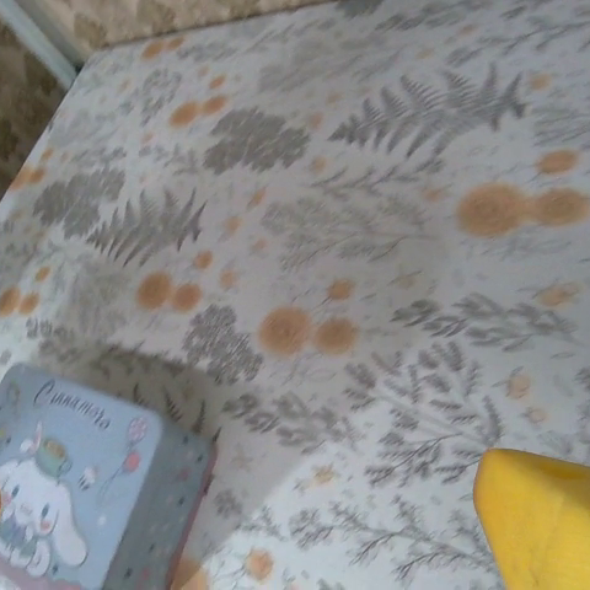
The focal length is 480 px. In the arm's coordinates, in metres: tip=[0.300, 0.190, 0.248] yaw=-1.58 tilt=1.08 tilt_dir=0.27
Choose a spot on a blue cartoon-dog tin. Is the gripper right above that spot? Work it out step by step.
Blue cartoon-dog tin: pixel (102, 479)
Spot straight below the gripper: (423, 553)
Offset right in the image ≈ -0.172 m
Offset up in the image ≈ 0.045 m
Image right, in the arm's axes = (cos(yaw), sin(yaw)) = (cos(-1.58), sin(-1.58)) = (-0.009, -1.000)
Image up, in the arm's axes = (-sin(yaw), cos(yaw)) = (1.000, -0.009)
Move = offset right × image right + offset up × image up = -0.172 × (-0.009, -1.000) + 0.045 × (1.000, -0.009) = (0.047, 0.172) m
Goal = tip + move = (0.300, 0.190) + (0.047, 0.172) = (0.347, 0.362) m
Distance to move = √(0.047² + 0.172²) = 0.178 m
Lined up (within 0.02 m)? 0.178 ≥ 0.02, so no
